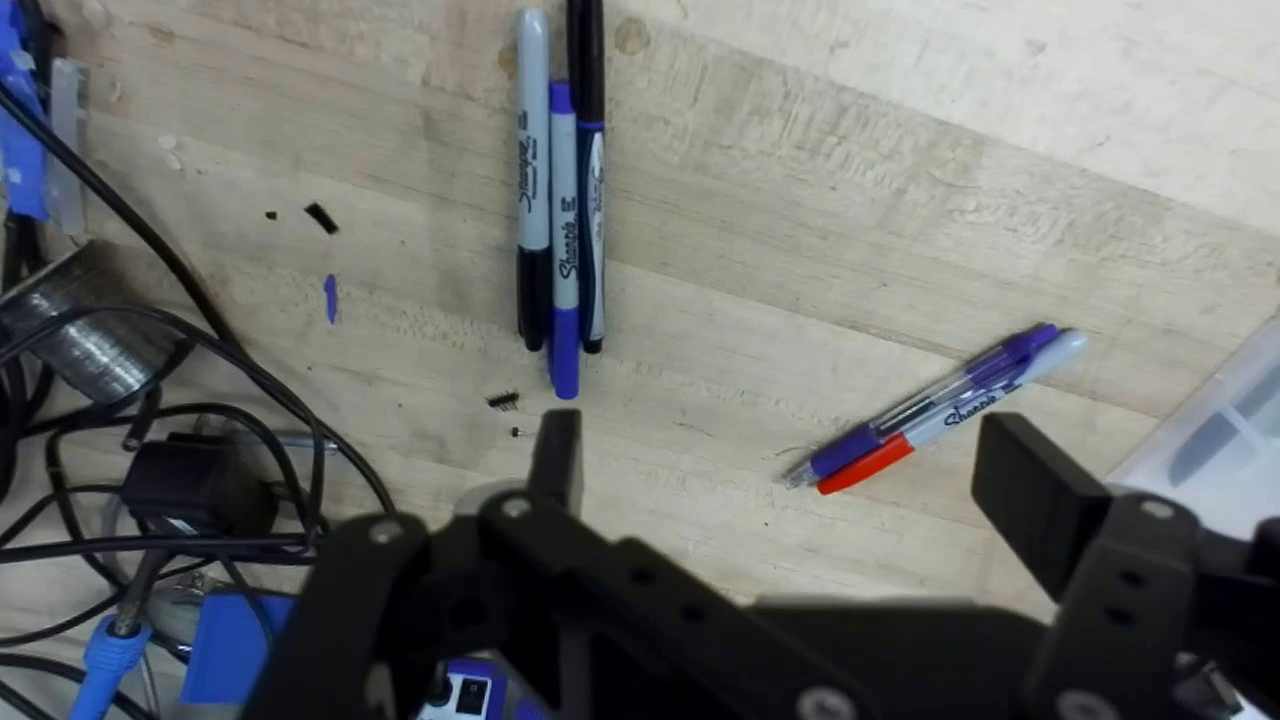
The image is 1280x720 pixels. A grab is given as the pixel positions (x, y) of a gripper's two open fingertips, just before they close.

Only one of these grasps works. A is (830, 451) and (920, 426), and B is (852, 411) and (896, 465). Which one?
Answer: B

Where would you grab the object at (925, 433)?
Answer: [[867, 387], [951, 450]]

